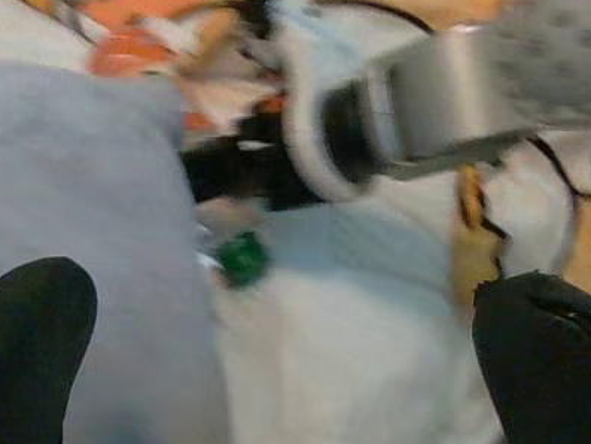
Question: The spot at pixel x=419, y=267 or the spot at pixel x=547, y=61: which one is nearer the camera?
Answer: spot at pixel x=547, y=61

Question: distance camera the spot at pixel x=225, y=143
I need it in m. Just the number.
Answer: 0.300

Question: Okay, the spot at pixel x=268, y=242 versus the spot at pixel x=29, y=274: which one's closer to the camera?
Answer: spot at pixel x=29, y=274

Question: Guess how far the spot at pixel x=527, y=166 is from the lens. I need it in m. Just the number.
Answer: 0.435

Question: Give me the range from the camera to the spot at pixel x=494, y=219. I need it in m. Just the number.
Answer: 0.410

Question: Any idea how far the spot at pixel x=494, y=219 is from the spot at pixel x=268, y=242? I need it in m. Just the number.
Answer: 0.149

